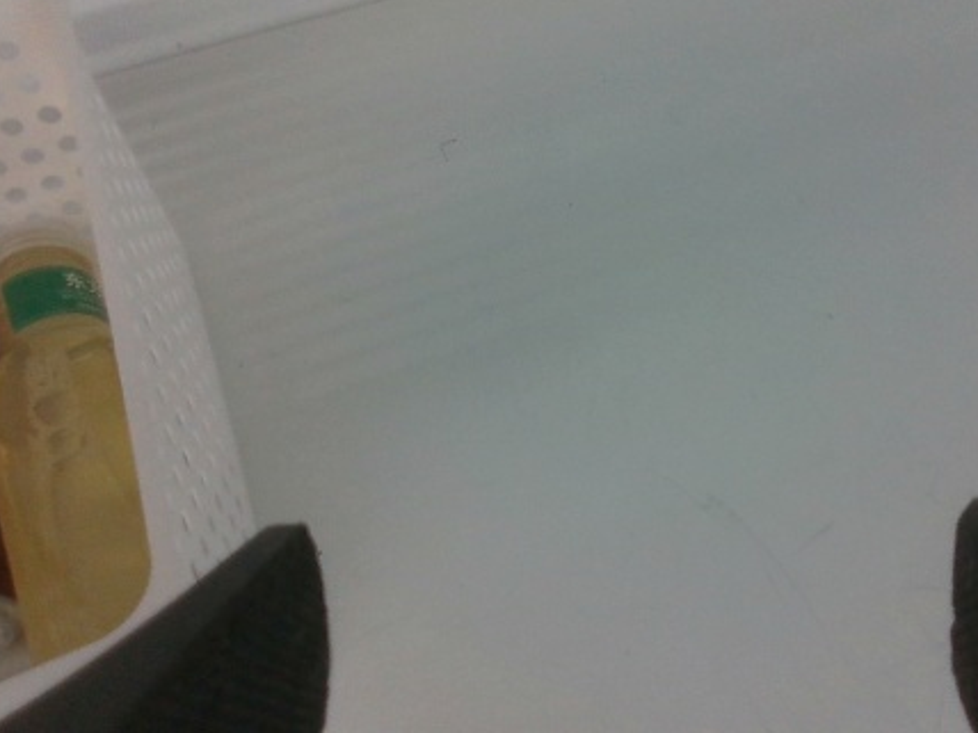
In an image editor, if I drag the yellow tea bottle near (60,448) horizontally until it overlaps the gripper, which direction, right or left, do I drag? right
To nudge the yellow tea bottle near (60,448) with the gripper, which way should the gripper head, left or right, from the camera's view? left
